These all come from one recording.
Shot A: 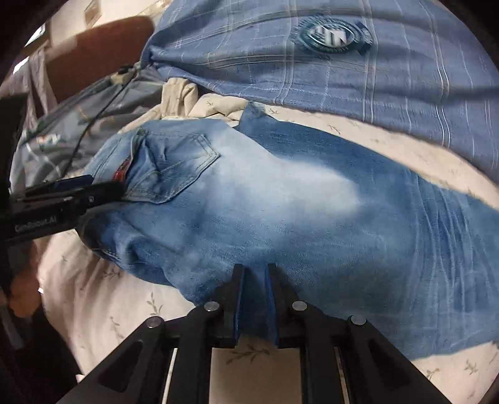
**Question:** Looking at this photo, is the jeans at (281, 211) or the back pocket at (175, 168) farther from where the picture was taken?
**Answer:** The more distant is the back pocket.

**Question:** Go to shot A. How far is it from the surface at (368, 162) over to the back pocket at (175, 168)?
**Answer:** It's about 185 mm.

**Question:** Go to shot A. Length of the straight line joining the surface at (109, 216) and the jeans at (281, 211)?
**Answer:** Roughly 139 mm in a straight line.

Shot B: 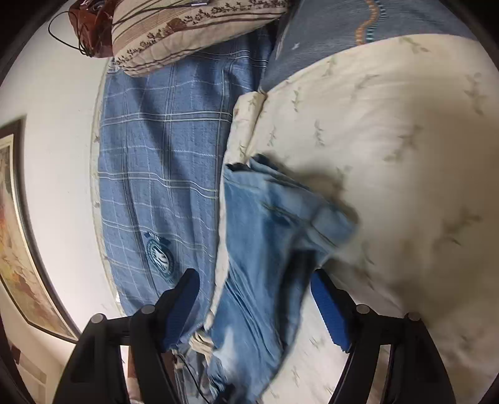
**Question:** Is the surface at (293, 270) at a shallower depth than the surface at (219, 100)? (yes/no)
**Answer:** Yes

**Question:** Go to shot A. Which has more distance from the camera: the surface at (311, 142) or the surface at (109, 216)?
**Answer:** My answer is the surface at (311, 142).

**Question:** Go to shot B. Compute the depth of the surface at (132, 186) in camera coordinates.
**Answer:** Depth: 415 mm.

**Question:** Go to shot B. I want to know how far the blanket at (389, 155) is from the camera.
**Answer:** That's 70 mm.

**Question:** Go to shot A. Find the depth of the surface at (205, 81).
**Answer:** Somewhere near 323 mm.

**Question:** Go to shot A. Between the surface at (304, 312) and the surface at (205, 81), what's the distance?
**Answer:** About 437 mm, straight-line.

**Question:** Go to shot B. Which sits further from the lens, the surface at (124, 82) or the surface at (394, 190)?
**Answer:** The surface at (124, 82), it's more distant.

